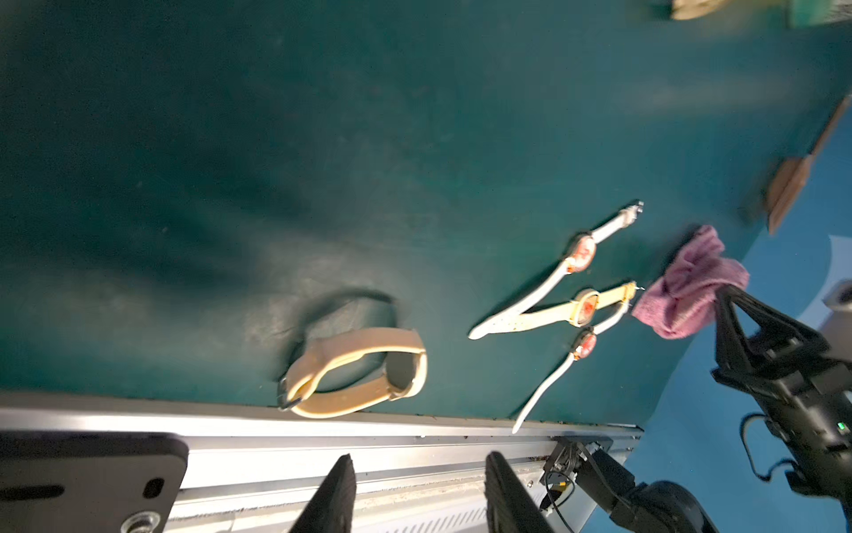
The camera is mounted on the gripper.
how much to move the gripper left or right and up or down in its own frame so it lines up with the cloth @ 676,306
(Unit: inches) 11.3 inches to the right / 3.1 inches down
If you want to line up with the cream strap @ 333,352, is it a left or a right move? left
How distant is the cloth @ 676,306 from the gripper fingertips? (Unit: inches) 14.8 inches
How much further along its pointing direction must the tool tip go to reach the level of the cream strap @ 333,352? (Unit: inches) 1.8 inches
